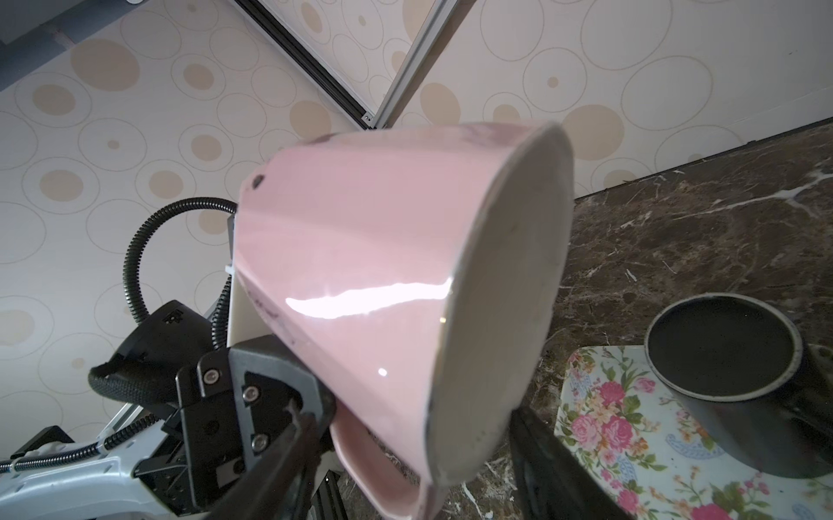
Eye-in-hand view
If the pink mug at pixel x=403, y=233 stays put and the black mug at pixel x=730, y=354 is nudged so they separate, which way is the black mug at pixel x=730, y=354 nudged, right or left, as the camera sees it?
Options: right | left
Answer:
right
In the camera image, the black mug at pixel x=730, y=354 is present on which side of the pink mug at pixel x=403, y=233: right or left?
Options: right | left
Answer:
right
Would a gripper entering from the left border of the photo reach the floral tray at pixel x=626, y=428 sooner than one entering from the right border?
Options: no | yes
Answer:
no
